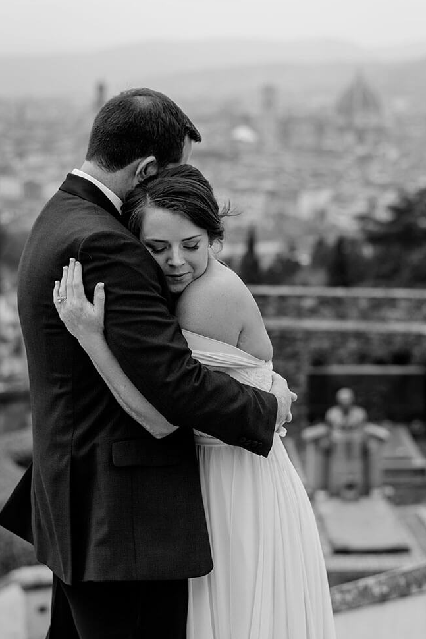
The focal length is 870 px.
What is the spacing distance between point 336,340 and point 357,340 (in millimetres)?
352

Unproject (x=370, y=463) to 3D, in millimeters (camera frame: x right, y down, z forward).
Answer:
(1817, 1661, 9962)

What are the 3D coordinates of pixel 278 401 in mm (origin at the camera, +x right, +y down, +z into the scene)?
(154, 193, 2043)

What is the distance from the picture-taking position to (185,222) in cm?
192

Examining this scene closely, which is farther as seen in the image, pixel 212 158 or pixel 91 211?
pixel 212 158

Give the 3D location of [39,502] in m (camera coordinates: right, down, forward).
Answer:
(-0.42, 0.44, 2.11)

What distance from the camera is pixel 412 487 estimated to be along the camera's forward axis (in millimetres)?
11087

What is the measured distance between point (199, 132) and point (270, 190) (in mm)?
50001

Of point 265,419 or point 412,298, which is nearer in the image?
point 265,419

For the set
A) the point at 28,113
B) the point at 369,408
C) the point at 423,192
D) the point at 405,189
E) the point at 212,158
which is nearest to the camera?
the point at 369,408

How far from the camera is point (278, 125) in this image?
7694 centimetres

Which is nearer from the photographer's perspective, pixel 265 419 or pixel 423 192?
pixel 265 419

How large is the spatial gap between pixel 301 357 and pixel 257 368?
12.7m

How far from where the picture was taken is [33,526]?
218 centimetres

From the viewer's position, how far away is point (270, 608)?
207 cm

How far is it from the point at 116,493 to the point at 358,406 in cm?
1255

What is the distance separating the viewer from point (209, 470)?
2.07 meters

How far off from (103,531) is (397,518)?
319 inches

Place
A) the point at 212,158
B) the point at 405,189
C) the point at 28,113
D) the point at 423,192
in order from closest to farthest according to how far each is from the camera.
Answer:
the point at 423,192
the point at 405,189
the point at 212,158
the point at 28,113

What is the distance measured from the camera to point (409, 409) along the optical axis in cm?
1439

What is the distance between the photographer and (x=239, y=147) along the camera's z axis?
2527 inches

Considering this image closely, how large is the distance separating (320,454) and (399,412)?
15.6 feet

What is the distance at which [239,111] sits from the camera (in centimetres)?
7678
